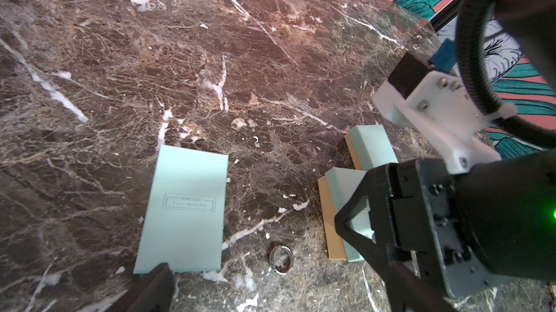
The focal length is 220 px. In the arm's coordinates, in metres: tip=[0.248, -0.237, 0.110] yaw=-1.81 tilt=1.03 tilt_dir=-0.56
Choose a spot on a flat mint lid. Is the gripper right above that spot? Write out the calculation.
Flat mint lid: at (183, 209)
Going straight down, the gripper lands at: (219, 272)
Gap right in the picture ~ -0.037 m
Gap up in the picture ~ 0.036 m
Picture right, in the arm's axes = (cos(yaw), sin(yaw)) = (cos(-1.81), sin(-1.81)) = (-0.237, -0.972)
Picture up, in the arm's axes = (-sin(yaw), cos(yaw)) = (0.972, -0.237)
Move = gap right * picture right + gap up * picture up = -0.037 * (-0.237, -0.972) + 0.036 * (0.972, -0.237) = (0.044, 0.027) m
Goal = tip + move = (0.248, -0.237) + (0.044, 0.027) = (0.292, -0.210) m
Distance to move = sqrt(0.044**2 + 0.027**2) = 0.052 m
Lined up (within 0.02 m)? 0.052 >= 0.02, so no
